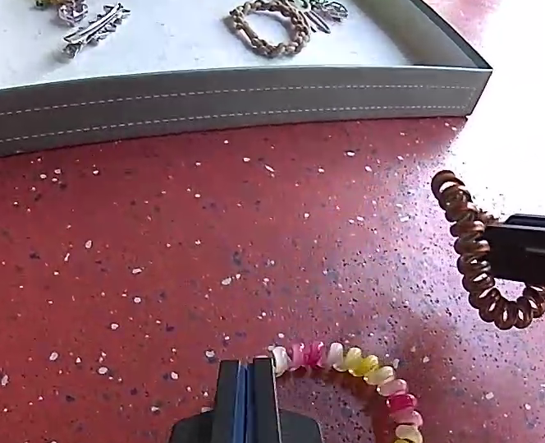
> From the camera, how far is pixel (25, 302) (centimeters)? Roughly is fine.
16
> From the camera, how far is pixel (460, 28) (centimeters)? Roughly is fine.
39
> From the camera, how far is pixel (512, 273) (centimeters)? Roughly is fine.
15
